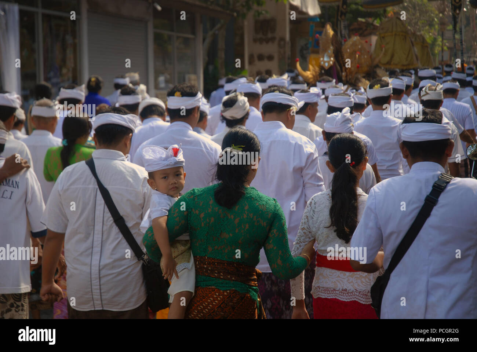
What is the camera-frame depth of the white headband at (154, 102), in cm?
624.6
